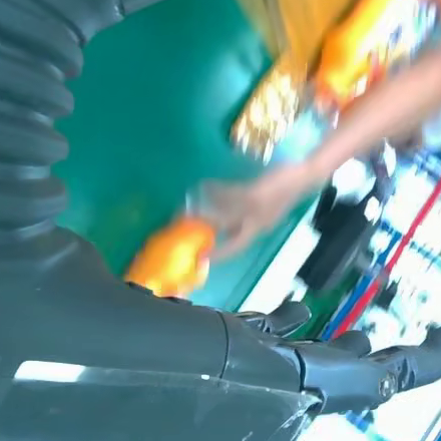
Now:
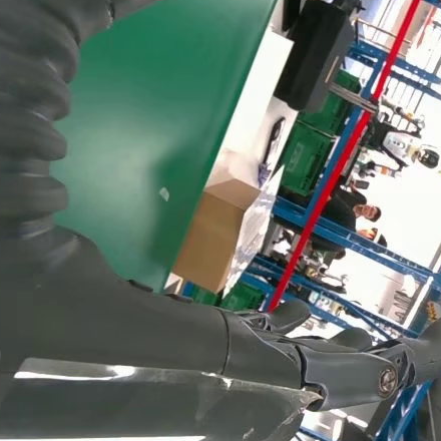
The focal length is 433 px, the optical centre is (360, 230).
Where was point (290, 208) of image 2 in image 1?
hidden
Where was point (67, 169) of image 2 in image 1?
hidden
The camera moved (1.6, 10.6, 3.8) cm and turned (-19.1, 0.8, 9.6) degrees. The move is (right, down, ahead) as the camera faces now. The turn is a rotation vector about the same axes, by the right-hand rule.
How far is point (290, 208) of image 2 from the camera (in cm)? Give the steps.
In image 1: hidden, so can't triangulate
Estimated depth ≈ 290.0 cm
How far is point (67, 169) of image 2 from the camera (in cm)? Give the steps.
In image 1: hidden, so can't triangulate
Estimated depth ≈ 53.1 cm
